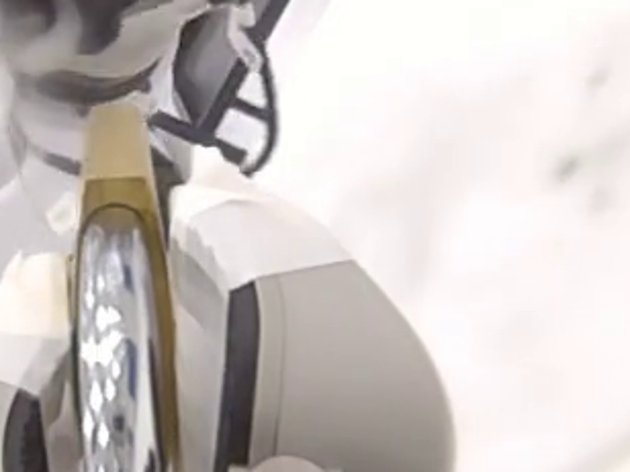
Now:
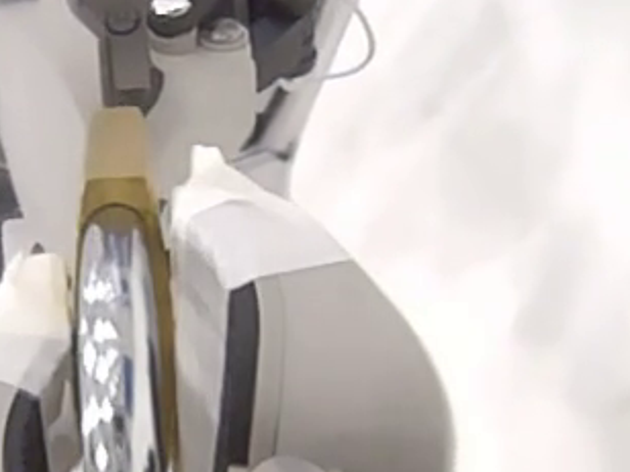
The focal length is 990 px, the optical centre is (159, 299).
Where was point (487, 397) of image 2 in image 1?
out of view
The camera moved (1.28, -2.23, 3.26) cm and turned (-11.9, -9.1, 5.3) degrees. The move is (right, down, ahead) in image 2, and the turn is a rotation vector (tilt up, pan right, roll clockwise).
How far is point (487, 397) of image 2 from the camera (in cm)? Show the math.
In image 1: out of view, so can't triangulate
Depth by eye ≈ 37.4 cm
